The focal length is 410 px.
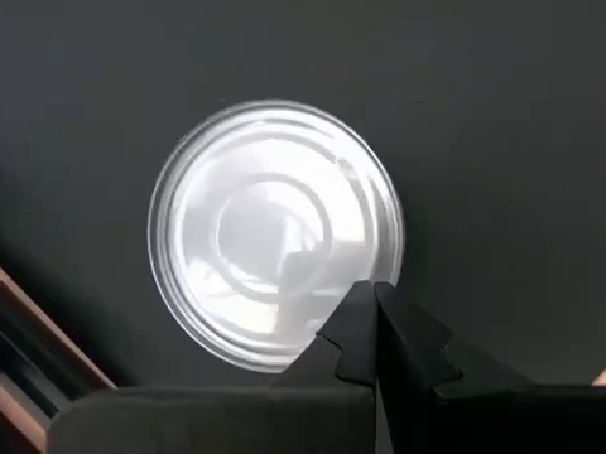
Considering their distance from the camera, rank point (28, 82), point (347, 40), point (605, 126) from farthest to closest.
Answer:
point (28, 82)
point (347, 40)
point (605, 126)

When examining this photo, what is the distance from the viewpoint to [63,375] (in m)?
0.186

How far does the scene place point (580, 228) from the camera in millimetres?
134

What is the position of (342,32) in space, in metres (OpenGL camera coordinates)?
(0.016, 0.075, -0.157)

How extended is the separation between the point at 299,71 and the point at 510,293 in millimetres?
116

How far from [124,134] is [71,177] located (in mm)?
35

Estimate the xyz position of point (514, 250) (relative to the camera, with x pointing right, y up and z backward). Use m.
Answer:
(0.076, -0.008, -0.141)

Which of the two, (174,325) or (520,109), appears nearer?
(520,109)

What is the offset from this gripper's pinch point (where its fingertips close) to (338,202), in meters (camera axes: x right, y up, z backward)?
(-0.006, 0.028, -0.023)

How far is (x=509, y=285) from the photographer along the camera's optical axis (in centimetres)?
14.1

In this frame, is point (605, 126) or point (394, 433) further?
point (605, 126)

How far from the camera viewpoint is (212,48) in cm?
17.4

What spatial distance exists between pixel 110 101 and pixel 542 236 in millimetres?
189

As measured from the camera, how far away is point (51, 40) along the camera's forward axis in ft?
0.656

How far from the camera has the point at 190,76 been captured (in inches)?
7.01

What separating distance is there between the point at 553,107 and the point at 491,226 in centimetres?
4.6

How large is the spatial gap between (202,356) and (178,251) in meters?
0.059

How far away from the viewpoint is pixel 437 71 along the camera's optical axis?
0.483 ft

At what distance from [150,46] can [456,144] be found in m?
0.137

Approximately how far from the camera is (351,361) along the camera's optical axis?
0.209 feet

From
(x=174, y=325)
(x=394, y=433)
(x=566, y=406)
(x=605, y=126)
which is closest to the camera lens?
(x=566, y=406)

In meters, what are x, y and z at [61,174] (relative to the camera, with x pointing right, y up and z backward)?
(-0.114, 0.025, -0.200)

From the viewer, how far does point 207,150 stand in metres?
0.136

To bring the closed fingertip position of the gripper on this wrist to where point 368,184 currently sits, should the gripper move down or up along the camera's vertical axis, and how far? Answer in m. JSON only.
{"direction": "up", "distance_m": 0.034}

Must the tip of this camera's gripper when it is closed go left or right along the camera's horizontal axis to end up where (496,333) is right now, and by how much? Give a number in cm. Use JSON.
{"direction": "right", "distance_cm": 5.3}

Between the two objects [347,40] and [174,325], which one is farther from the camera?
[174,325]

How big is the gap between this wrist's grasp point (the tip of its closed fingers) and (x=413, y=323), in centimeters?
3.2
